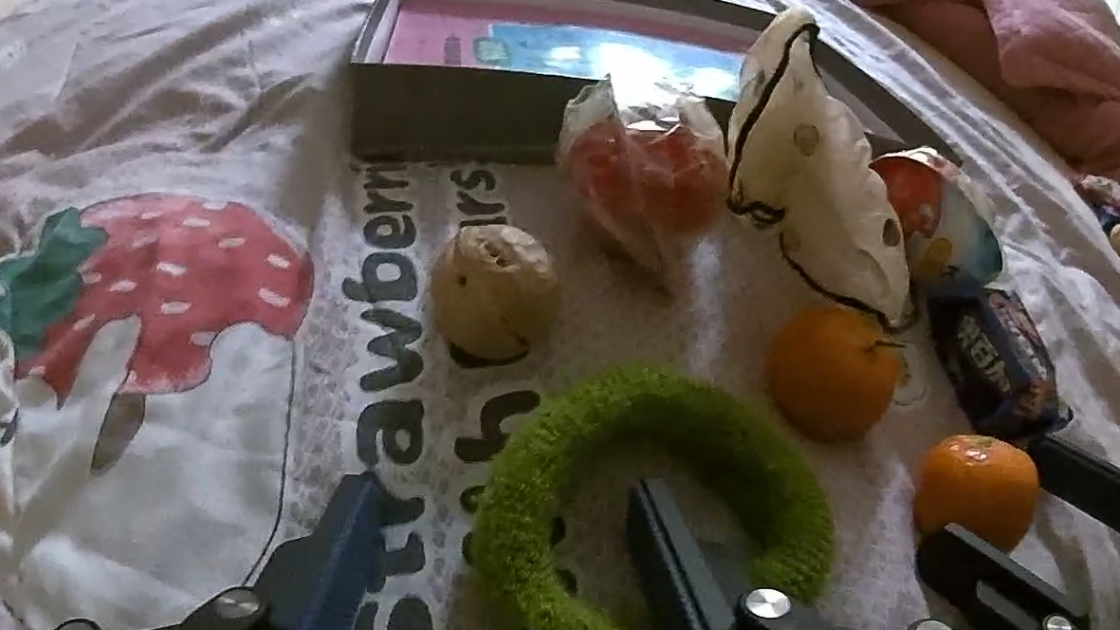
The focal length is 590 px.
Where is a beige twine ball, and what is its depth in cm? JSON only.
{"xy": [495, 289], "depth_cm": 13.9}
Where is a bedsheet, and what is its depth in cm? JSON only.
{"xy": [94, 306], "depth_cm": 13.8}
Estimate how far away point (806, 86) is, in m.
0.13
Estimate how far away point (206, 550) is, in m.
0.10
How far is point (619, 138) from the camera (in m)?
0.15
